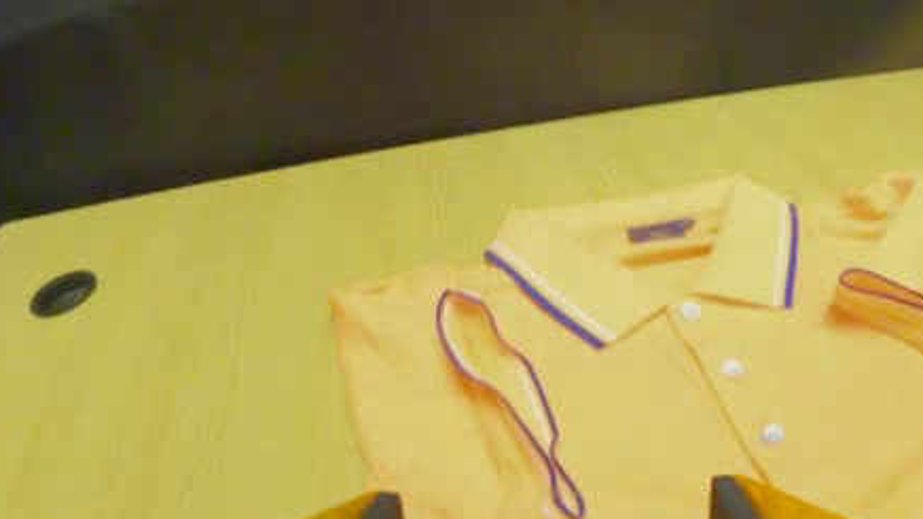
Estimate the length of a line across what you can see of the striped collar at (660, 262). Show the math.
Actual span ≈ 15.6 cm
Edge pixels: (520, 285), (798, 240)
Span in the image = √((798 - 520)² + (285 - 240)²) = 282 px
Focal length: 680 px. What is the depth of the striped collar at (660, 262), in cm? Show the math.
Distance = focal length · actual span / span in the image = 680 · 15.6 / 282 = 37.6 cm
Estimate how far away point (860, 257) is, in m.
0.347
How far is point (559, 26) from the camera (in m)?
0.519
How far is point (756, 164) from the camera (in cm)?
46.6
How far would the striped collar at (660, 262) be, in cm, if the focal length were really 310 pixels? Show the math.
Distance = focal length · actual span / span in the image = 310 · 15.6 / 282 = 17.1 cm
